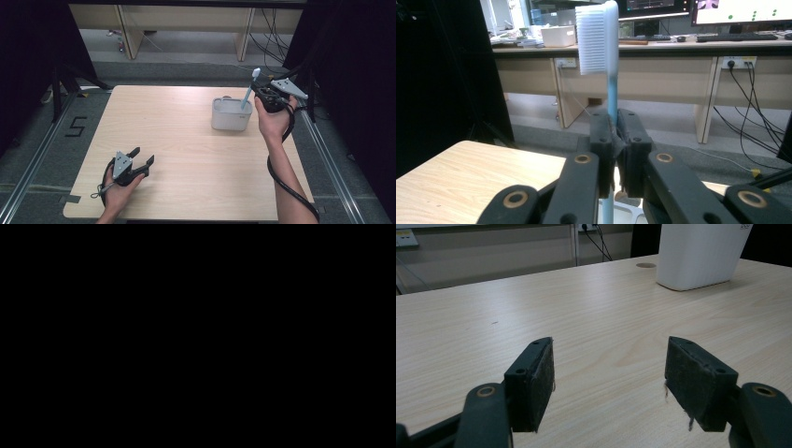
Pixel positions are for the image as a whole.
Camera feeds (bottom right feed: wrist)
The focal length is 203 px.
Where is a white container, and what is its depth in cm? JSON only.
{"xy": [702, 254], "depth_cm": 31.2}
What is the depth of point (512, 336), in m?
0.237
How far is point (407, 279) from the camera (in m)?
1.215
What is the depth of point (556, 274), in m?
0.444
